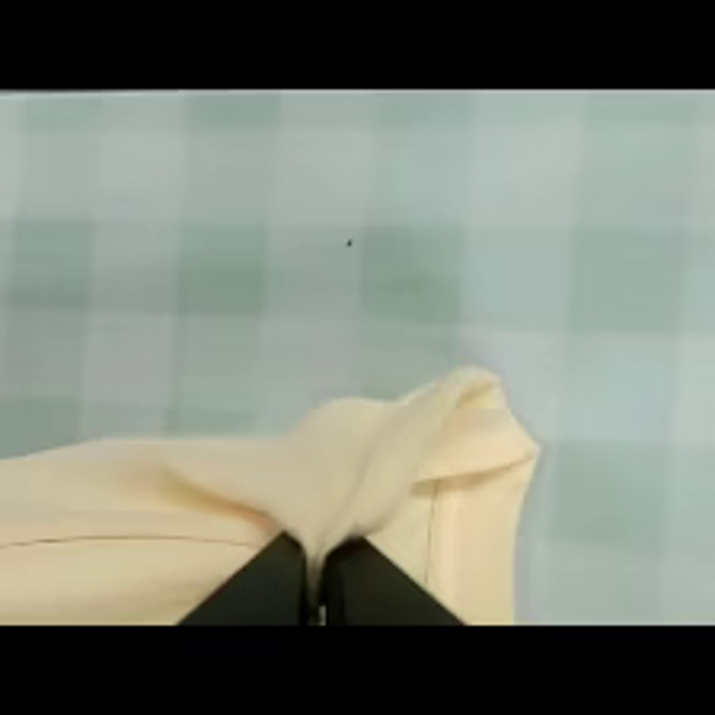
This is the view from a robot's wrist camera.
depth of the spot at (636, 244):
265 mm
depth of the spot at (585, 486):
266 mm
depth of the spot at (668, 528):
259 mm
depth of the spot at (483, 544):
253 mm
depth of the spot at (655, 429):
262 mm
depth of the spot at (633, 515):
262 mm
